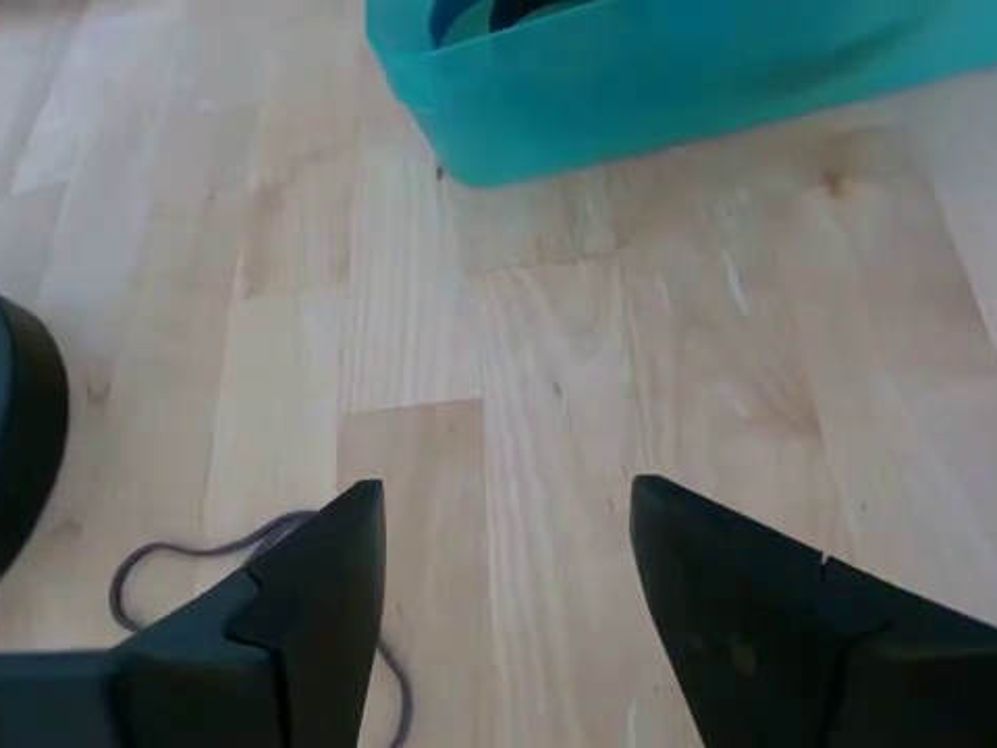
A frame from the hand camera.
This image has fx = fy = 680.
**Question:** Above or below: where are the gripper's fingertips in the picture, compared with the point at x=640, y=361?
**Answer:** below

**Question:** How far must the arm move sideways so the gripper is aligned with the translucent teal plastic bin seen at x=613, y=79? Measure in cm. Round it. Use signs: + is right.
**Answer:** 4

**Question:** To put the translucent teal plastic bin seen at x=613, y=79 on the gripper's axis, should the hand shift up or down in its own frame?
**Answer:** up

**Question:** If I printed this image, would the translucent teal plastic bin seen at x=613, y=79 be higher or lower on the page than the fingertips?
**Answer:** higher

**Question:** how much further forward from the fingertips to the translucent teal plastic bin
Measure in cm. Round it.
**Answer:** 12

